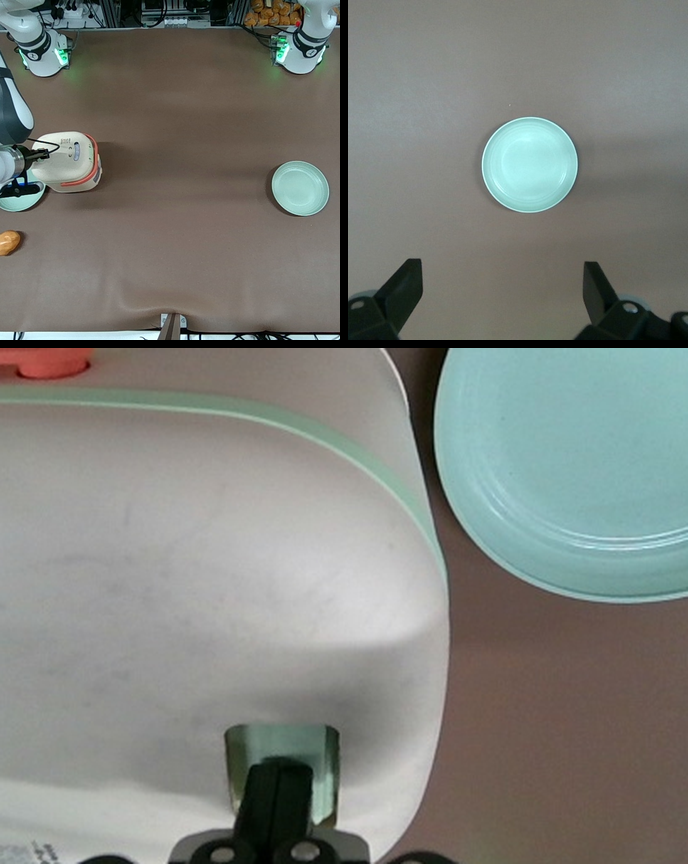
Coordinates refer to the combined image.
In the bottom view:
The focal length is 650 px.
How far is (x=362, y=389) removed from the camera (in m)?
0.17

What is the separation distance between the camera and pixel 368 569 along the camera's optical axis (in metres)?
0.13

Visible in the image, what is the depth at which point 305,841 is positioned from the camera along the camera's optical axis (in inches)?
4.52

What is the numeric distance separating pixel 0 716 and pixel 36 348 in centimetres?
8.2

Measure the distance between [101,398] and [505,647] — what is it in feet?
0.97

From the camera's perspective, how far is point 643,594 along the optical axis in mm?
319

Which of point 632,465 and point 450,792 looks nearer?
point 632,465

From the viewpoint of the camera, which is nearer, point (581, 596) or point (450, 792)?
point (581, 596)

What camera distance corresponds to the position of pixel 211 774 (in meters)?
0.15

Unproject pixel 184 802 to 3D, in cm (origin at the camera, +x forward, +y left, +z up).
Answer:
(16.1, 3.9, -4.8)

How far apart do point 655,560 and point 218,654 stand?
0.26m

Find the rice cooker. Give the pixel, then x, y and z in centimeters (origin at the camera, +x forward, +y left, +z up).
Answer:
(99, 608), at (12.5, 4.8, -0.1)

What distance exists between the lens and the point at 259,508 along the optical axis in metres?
0.12

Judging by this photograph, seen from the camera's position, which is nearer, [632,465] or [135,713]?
[135,713]

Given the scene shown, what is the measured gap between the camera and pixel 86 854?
17.9 centimetres

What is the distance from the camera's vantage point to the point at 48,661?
0.13 m

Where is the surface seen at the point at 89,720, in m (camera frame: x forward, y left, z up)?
(0.143, 0.056, -0.025)
